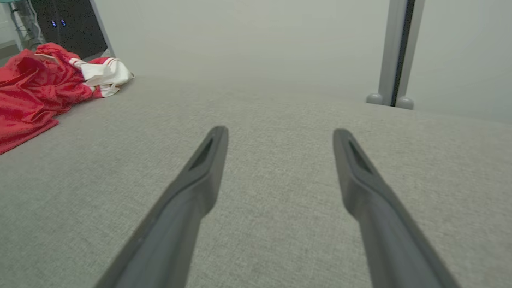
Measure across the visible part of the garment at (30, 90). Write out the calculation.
True size: about 11.8 cm
Opposite edges: (12, 57), (50, 127)
Size in pixels = sqrt((50 - 12)^2 + (127 - 57)^2) = 80 px
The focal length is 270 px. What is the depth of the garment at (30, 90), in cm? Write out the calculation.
Distance = focal length * true size / size in pixels = 270 * 11.8 / 80 = 39.8 cm
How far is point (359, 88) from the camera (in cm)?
68.9
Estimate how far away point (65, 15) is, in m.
1.88
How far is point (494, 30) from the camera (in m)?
0.51
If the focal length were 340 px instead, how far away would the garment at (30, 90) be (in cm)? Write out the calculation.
Distance = focal length * true size / size in pixels = 340 * 11.8 / 80 = 50.2 cm
